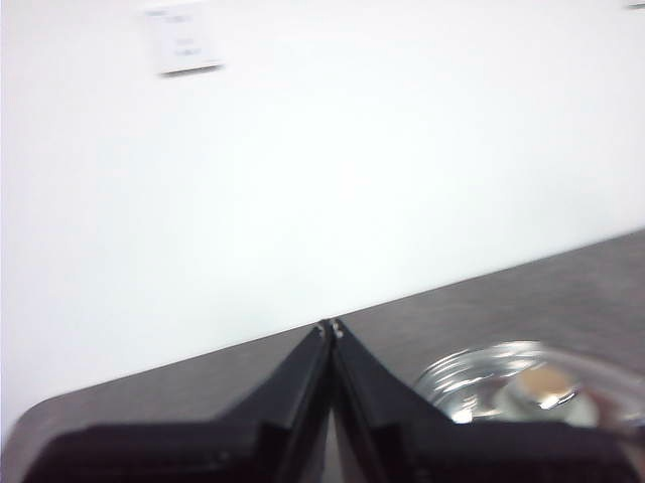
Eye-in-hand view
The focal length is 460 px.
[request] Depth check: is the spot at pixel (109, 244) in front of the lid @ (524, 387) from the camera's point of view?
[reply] No
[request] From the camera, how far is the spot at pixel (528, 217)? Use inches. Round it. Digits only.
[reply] 37
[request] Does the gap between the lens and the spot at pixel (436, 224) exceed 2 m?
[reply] No
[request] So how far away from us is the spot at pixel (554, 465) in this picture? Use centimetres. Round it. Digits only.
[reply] 5
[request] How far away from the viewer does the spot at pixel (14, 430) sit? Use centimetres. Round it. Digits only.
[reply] 69
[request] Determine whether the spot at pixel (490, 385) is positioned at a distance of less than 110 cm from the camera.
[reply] Yes
